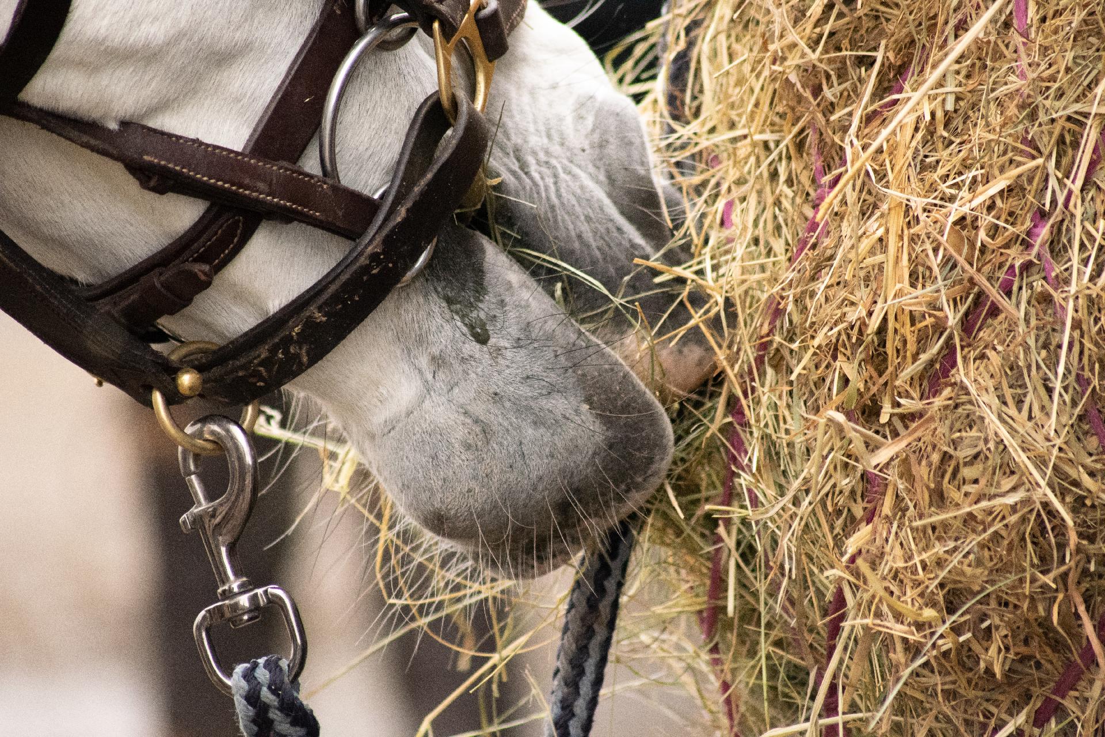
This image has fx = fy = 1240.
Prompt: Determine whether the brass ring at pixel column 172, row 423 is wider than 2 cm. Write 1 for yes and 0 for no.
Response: 1

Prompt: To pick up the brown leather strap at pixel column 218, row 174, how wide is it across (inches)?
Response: It measures about 0.8 in.

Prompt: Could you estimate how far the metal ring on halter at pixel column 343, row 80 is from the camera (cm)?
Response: 44.7 cm from the camera.

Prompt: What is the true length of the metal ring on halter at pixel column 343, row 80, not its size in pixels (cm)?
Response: Probably 6.4 cm.

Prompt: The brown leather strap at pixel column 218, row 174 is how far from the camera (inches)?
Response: The depth is 17.1 in.

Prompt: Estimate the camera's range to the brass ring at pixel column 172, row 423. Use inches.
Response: I'd estimate 18.2 in.

